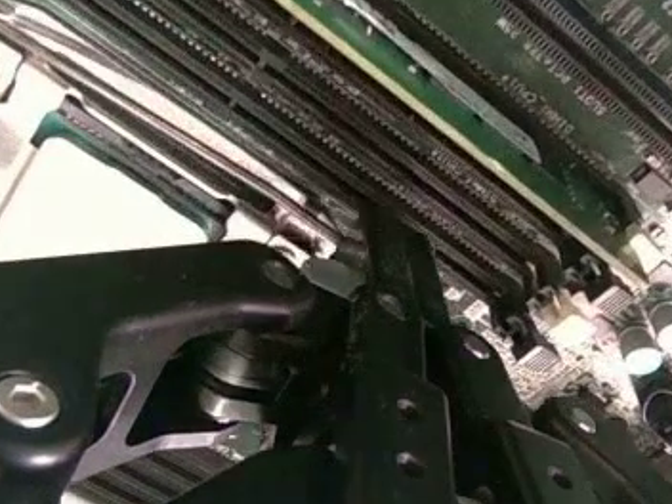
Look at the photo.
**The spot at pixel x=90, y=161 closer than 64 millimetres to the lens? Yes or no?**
No

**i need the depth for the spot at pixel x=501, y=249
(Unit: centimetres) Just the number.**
16.4

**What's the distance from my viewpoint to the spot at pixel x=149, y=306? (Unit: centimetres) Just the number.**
9.2

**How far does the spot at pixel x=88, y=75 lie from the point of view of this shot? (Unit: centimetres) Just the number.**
15.1

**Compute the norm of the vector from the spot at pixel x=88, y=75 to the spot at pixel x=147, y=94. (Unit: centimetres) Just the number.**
1.2

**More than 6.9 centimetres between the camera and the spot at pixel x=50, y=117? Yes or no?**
Yes

